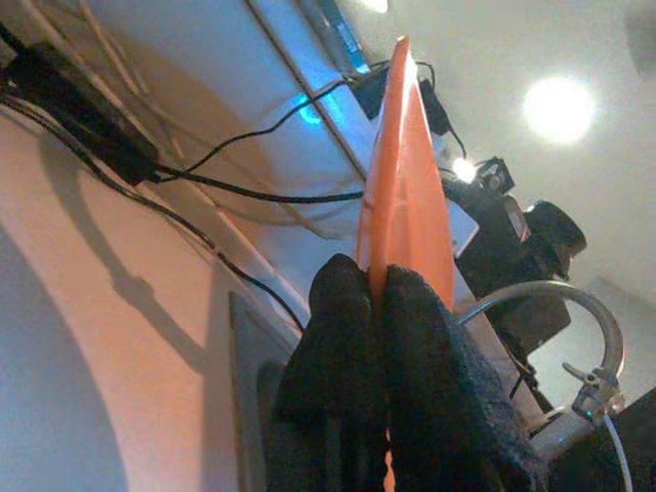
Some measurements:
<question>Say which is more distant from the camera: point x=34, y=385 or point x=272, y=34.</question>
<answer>point x=272, y=34</answer>
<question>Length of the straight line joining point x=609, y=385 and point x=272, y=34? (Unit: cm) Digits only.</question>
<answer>49.7</answer>
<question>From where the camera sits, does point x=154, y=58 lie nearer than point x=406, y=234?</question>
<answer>nope</answer>
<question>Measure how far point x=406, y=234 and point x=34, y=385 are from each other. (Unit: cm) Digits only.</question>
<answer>16.8</answer>
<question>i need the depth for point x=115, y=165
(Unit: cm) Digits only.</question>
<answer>38.1</answer>
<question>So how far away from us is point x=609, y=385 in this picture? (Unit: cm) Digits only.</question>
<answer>42.7</answer>
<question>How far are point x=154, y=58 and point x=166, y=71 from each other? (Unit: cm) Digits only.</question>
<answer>1.5</answer>
